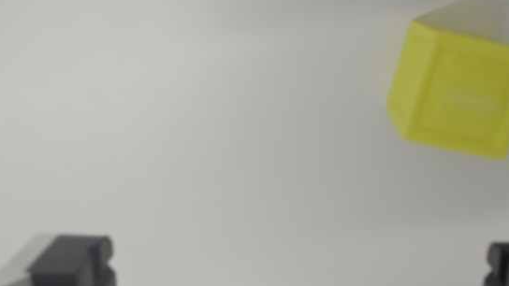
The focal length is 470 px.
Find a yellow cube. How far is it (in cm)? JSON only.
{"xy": [461, 88], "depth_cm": 22.7}
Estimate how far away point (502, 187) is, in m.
0.301
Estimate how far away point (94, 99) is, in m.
0.284
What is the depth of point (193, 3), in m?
0.266
